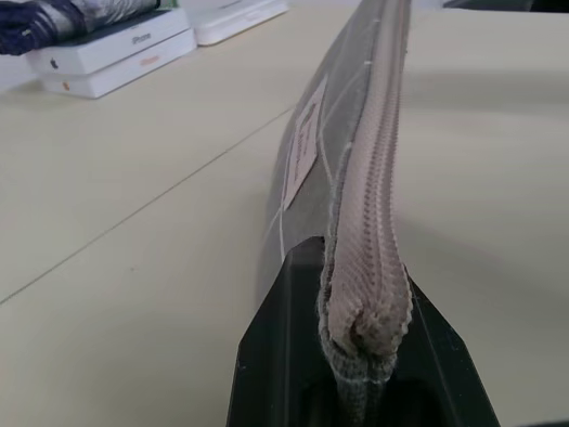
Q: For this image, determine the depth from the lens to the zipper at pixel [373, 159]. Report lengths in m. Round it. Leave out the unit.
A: 0.07
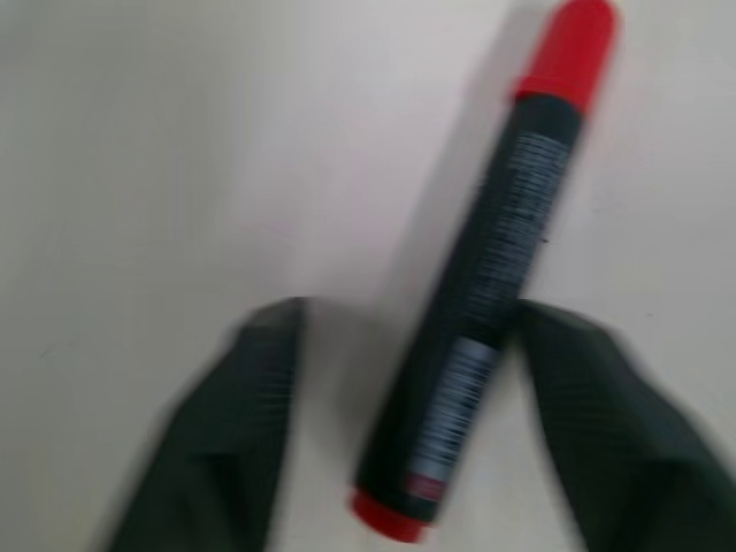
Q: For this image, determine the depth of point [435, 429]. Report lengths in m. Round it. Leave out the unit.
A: 0.09
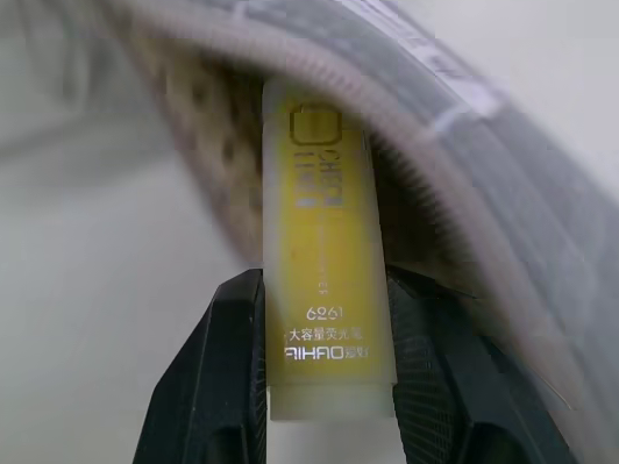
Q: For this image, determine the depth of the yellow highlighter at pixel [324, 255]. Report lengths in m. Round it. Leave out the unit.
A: 0.09
